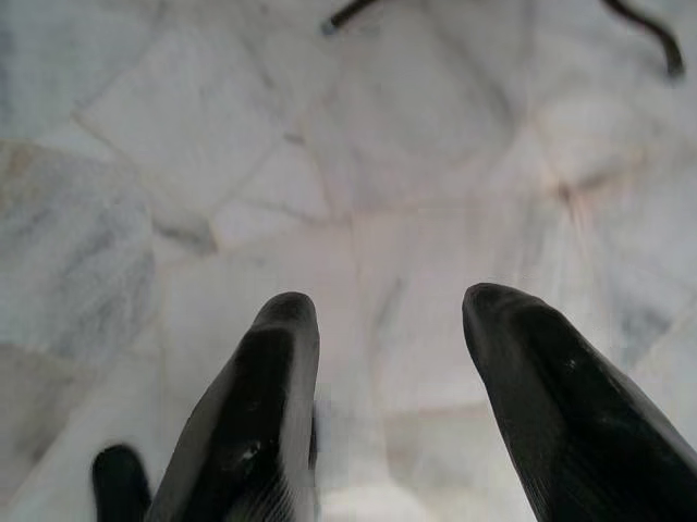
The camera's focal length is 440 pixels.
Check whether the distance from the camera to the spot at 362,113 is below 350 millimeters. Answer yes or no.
No

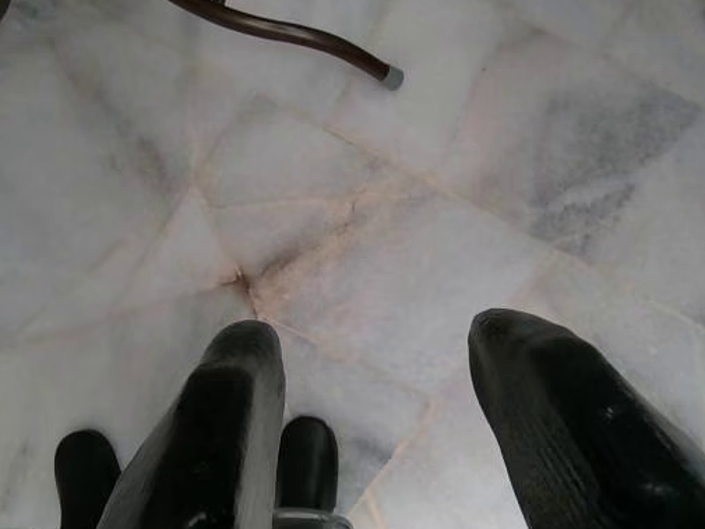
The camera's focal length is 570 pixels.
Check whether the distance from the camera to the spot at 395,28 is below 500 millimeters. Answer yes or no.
No

